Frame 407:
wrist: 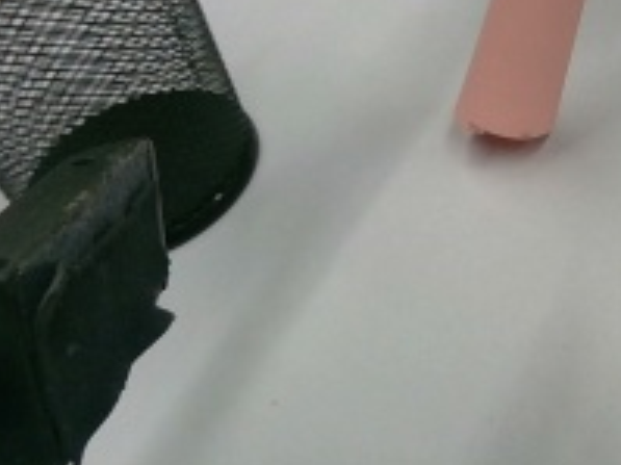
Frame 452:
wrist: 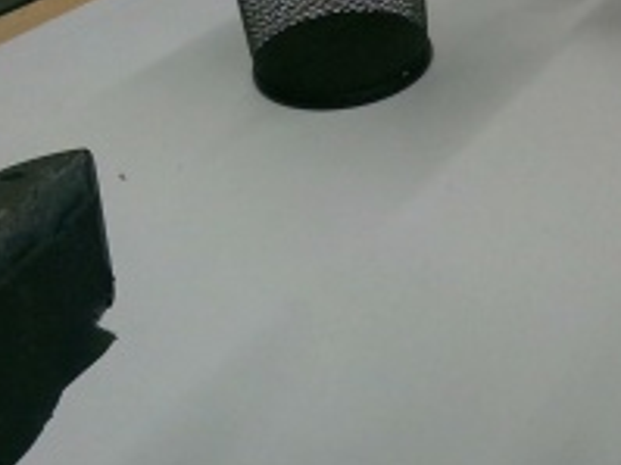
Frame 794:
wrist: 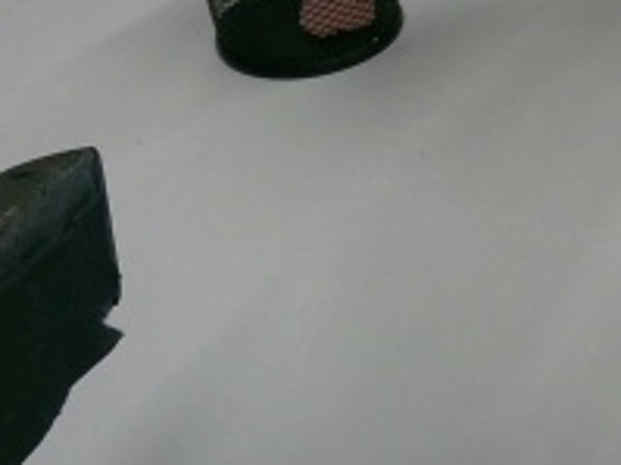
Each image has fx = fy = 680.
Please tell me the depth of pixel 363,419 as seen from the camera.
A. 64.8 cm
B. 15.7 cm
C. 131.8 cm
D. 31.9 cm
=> B.
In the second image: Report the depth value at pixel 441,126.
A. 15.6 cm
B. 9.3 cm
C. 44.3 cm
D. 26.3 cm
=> D.
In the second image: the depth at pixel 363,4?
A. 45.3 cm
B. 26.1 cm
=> B.
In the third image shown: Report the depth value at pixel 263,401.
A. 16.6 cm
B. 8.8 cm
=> A.
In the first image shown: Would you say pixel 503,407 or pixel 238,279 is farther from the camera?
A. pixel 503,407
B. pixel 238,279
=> B.
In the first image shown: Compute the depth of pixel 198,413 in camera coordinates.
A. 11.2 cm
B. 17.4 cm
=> B.
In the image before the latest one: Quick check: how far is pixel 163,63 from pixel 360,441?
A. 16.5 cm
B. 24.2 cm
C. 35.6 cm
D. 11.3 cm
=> B.
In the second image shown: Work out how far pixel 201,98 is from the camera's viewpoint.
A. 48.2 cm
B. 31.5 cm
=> B.
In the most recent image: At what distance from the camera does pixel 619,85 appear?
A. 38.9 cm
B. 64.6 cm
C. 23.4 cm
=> C.
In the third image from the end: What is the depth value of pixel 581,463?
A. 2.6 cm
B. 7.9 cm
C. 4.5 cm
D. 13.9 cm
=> D.
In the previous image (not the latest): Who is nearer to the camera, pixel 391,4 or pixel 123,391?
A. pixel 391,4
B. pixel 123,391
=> B.
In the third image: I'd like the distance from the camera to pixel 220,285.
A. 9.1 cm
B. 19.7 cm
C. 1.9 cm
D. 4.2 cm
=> B.
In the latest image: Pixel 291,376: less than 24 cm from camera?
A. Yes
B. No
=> A.
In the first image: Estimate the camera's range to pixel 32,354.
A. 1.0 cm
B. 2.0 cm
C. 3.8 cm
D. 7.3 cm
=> D.
